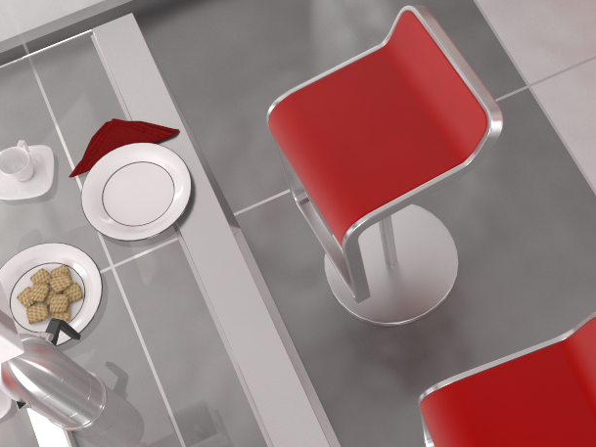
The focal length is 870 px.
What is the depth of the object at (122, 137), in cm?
173.4
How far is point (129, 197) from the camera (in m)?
1.68
